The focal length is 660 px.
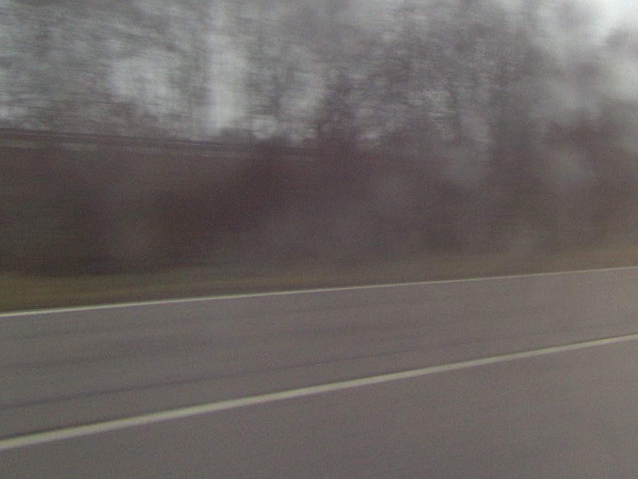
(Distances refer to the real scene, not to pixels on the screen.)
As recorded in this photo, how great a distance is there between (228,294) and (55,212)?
6435 millimetres

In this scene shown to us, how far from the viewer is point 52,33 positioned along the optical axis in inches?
721

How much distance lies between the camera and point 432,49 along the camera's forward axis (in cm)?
2232

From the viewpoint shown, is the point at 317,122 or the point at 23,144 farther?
the point at 317,122

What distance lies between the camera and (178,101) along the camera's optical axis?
3320 centimetres

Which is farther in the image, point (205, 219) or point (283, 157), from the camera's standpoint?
point (283, 157)

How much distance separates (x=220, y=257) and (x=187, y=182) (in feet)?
8.90

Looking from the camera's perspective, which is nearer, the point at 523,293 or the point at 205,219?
the point at 523,293

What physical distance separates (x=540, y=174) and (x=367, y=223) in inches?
329

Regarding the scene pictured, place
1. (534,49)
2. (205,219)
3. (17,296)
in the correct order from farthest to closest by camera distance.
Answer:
(534,49) > (205,219) > (17,296)

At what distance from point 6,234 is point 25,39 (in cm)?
804

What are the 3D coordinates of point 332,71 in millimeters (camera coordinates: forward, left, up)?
(20461, -444, 5099)

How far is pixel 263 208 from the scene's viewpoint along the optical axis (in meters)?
15.3

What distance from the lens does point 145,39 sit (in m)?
21.2

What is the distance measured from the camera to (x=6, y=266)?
1248 centimetres

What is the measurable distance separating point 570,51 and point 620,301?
64.4 ft

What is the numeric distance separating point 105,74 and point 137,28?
5393mm

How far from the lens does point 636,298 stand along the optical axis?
8.22m

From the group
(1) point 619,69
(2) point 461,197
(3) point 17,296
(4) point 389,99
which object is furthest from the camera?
(1) point 619,69

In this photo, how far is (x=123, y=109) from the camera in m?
16.6

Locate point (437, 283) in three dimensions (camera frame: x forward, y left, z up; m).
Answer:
(9.40, -1.71, -0.61)

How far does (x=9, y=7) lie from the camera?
19.7 m

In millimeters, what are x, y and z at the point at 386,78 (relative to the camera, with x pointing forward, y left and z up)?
(22199, -2308, 5320)
